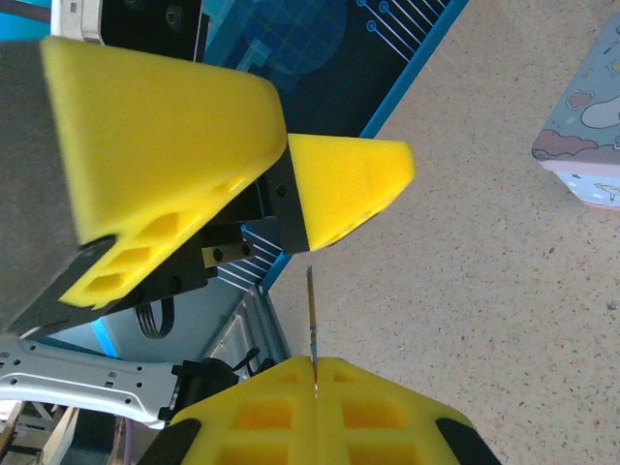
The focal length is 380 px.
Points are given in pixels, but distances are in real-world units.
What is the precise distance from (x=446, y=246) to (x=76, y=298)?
381 millimetres

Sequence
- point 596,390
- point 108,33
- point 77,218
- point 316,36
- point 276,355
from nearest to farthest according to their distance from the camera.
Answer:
point 77,218 → point 108,33 → point 596,390 → point 276,355 → point 316,36

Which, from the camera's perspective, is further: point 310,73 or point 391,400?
point 310,73

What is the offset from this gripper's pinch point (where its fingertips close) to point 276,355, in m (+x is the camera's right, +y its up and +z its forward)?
(-0.054, -0.146, 0.484)

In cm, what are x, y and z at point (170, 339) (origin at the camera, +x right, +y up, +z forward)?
(-28.8, -21.0, 76.9)

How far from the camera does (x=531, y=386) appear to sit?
27.7 centimetres

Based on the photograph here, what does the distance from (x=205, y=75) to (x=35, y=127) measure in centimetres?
2.8

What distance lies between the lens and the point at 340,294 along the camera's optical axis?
20.55 inches

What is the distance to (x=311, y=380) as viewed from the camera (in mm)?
78

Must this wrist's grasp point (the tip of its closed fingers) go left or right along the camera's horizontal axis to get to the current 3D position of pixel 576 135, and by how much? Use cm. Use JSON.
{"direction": "right", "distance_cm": 18.0}

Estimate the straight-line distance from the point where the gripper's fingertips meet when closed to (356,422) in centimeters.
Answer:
2.2

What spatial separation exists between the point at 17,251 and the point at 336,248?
1.724ft

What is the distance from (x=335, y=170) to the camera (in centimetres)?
16.8

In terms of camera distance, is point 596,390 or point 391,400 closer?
point 391,400

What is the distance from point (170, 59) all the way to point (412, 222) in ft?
1.422

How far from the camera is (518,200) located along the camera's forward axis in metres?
0.360

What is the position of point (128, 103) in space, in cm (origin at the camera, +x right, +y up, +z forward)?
(-2.9, 2.1, 6.0)

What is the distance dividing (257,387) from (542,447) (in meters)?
0.271

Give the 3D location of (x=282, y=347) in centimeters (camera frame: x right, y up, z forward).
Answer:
(-4.4, -16.9, 57.8)

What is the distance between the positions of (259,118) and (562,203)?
1.117 ft

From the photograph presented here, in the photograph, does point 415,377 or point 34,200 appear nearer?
point 34,200

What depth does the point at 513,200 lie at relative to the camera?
0.364 metres

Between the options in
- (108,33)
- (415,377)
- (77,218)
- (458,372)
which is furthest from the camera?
(415,377)

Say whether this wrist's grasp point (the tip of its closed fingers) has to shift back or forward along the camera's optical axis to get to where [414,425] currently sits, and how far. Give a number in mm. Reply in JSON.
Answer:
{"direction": "back", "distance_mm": 31}

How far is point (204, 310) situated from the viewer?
30.32 inches

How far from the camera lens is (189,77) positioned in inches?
2.51

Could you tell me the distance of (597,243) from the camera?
286mm
